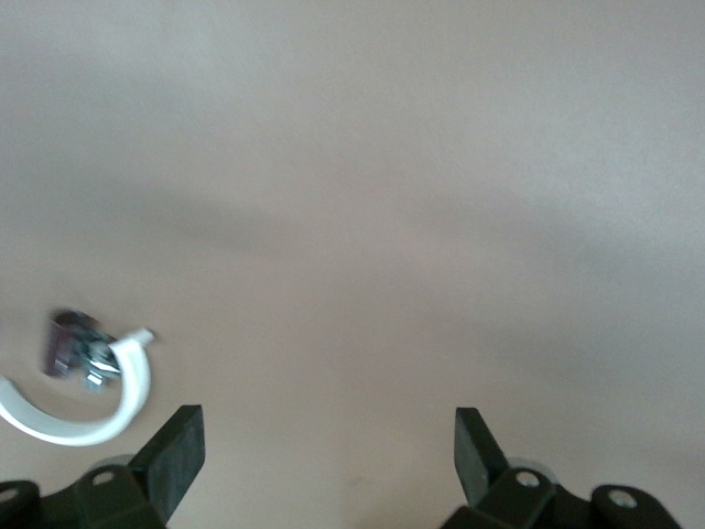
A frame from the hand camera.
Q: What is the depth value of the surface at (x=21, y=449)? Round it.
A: 47 cm.
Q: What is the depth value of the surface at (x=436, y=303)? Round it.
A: 40 cm.
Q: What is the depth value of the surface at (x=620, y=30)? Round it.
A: 32 cm.
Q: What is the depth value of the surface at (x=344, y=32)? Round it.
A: 33 cm.
